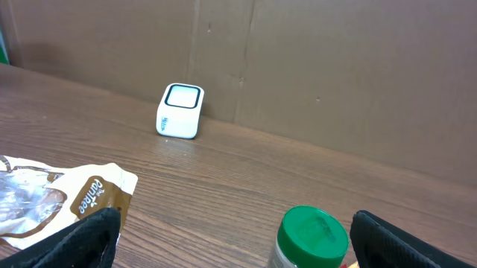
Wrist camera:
On which side, left or right, of the fingers is the jar?
right

How far does the arm still need to advance before the fingertips are even with the jar?
approx. 84 mm

Which one, up or down in the camera frame, makes the tool point straight at the jar?
down

